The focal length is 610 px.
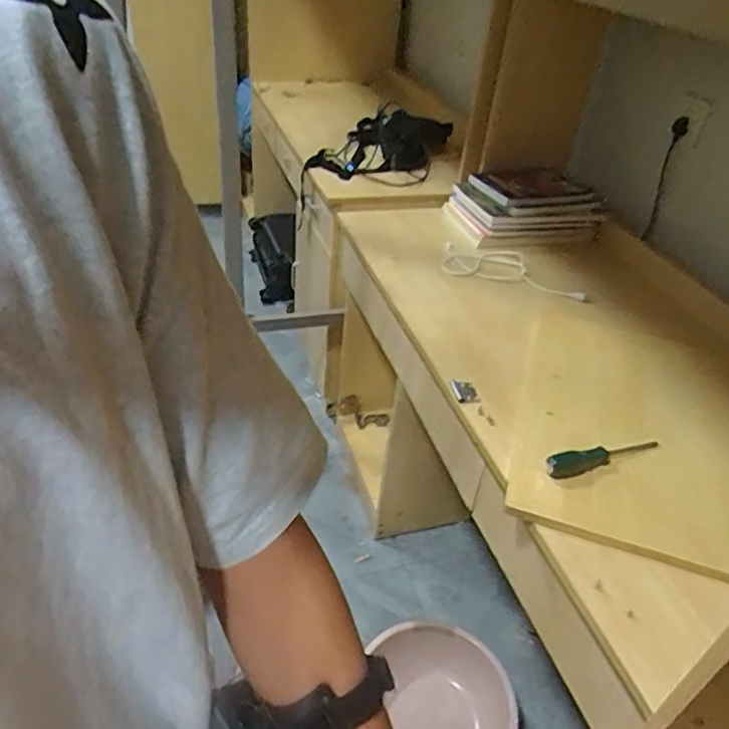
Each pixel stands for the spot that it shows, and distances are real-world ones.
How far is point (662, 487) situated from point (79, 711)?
2.399 feet

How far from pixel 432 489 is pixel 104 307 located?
51.78 inches

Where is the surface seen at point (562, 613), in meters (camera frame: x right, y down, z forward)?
(0.247, 0.309, 0.754)

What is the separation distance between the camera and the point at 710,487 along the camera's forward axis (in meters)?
0.80

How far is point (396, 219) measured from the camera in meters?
1.40

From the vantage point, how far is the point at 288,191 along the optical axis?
81.31 inches

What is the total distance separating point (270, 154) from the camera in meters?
2.07

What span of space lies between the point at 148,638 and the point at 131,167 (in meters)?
0.21

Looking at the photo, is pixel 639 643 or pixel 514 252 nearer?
pixel 639 643

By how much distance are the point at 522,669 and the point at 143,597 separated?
128.1 centimetres

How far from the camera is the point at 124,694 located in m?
0.30

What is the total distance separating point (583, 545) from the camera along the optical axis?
724 mm

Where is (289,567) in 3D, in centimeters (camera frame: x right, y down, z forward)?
(-4.3, 11.7, 34.8)

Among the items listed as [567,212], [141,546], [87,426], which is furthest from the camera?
[567,212]

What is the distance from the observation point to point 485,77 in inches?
64.37

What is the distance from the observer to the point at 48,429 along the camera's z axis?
192 mm

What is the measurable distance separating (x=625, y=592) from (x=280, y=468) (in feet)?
1.69

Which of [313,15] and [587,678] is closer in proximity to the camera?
[587,678]

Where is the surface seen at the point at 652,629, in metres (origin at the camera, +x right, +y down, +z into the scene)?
(0.309, 0.284, 0.650)

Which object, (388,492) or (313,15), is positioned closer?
(388,492)

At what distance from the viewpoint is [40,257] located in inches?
7.49

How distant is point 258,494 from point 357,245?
1.04m

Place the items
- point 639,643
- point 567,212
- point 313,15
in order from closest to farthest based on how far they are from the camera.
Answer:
point 639,643
point 567,212
point 313,15
